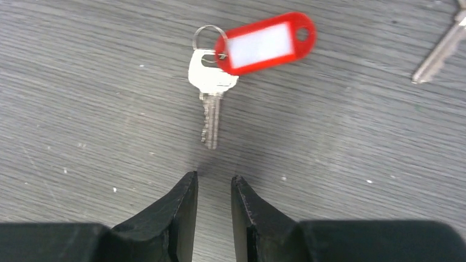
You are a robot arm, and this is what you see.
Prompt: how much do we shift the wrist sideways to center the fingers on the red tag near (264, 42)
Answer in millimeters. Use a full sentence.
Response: Laterally, the red tag near (264, 42) lies away from the gripper tips by 25 mm to the right.

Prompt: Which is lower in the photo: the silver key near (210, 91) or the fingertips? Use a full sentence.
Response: In the photo, the fingertips appear lower than the silver key near (210, 91).

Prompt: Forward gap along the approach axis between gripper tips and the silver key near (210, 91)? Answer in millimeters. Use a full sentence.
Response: In the gripper's forward direction, the gap from the tips to the silver key near (210, 91) measures 29 mm.

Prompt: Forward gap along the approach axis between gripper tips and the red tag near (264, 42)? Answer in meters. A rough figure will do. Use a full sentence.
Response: The fingertips would come level with the red tag near (264, 42) after a forward move of 0.04 m.

